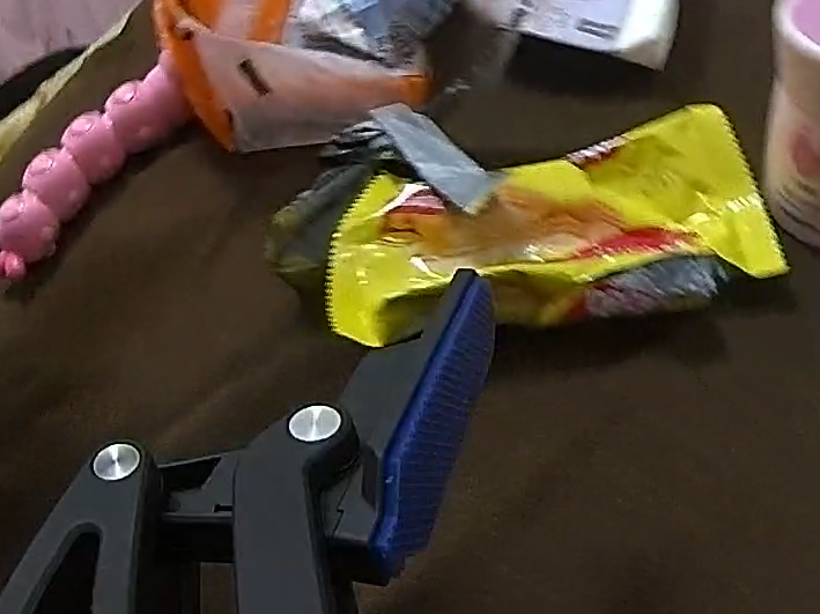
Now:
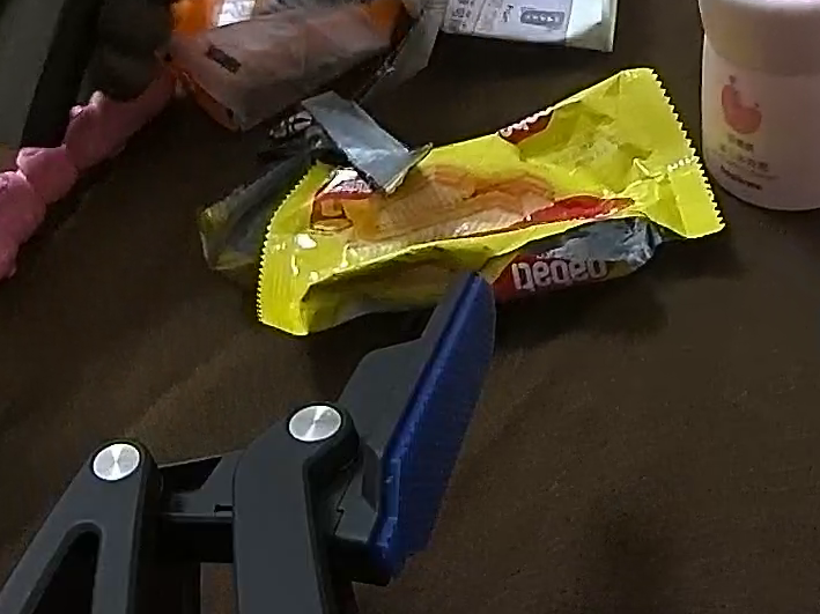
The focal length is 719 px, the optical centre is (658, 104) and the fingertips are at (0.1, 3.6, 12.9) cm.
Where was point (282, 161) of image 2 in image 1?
[347, 167]
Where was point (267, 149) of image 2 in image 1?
[330, 154]
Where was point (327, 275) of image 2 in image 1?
[405, 290]
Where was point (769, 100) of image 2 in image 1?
out of view
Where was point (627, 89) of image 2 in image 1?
[696, 126]
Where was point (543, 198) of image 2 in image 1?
[611, 226]
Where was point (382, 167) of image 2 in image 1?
[454, 184]
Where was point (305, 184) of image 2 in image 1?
[373, 194]
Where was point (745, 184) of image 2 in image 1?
[806, 226]
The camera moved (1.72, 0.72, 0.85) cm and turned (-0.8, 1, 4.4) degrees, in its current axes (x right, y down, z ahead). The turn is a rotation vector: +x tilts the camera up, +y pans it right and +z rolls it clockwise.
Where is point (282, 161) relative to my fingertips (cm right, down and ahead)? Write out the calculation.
Same point in image 1: (347, 167)
Lens distortion: too large to triangulate
Estimated depth ~ 21.4 cm
Right of the camera ~ -12.5 cm
Down from the camera ~ 1.9 cm
Offset = (right, down, depth) - fingertips = (-12.5, 1.9, 21.4) - (0.1, 3.6, 12.9) = (-12.6, -1.7, 8.5) cm
Would the fingertips close on that exact spot? no
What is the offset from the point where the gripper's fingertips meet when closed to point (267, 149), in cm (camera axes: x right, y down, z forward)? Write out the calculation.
Same point in image 1: (330, 154)
Lens distortion: too large to triangulate
Estimated depth ~ 22.7 cm
Right of the camera ~ -13.9 cm
Down from the camera ~ 1.6 cm
Offset = (right, down, depth) - fingertips = (-13.9, 1.6, 22.7) - (0.1, 3.6, 12.9) = (-14.0, -2.0, 9.8) cm
Would the fingertips close on that exact spot? no
